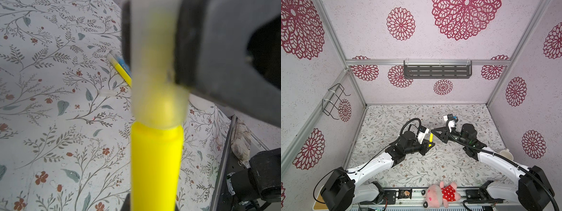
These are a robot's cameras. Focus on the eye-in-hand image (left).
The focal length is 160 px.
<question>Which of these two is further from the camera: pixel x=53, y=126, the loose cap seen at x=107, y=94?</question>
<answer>loose cap seen at x=107, y=94</answer>
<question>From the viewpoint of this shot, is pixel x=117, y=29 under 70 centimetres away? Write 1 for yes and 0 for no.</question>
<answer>1</answer>
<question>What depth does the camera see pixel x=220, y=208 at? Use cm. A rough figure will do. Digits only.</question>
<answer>8</answer>
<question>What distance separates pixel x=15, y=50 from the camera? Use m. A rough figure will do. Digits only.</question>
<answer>0.33</answer>
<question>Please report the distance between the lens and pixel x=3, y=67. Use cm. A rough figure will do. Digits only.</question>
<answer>31</answer>
